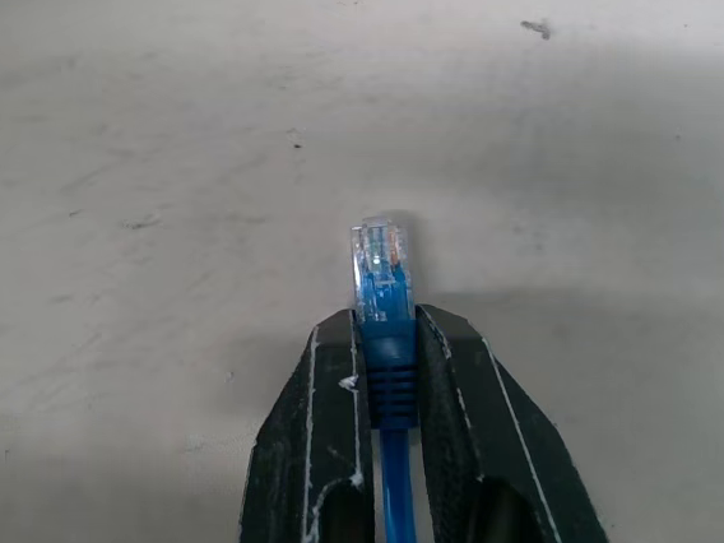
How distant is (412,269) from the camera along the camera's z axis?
0.106m

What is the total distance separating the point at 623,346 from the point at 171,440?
3.53 inches

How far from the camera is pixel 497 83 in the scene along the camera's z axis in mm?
126

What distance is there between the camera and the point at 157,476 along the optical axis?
87mm

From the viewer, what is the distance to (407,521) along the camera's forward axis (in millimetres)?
86

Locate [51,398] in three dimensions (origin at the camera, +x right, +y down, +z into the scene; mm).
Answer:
(-58, 24, 91)

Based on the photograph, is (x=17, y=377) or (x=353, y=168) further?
(x=353, y=168)

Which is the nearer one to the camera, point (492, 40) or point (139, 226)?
point (139, 226)

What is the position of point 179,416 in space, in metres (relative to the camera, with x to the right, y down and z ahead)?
(-0.034, 0.027, 0.091)

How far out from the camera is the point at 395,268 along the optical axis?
0.100m

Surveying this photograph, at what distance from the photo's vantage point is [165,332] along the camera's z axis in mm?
97

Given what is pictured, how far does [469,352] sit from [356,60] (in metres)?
0.083

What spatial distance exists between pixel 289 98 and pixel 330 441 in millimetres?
87

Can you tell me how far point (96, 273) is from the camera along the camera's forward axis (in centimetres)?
10.1

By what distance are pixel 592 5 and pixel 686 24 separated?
0.084 feet

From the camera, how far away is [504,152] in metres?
0.119

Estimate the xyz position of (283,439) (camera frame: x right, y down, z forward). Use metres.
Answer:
(-0.010, 0.022, 0.065)

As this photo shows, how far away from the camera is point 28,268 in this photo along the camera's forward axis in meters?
0.101

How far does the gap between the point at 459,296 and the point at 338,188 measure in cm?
3.5

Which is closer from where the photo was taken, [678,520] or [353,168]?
[678,520]

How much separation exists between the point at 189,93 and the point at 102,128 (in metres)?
0.022
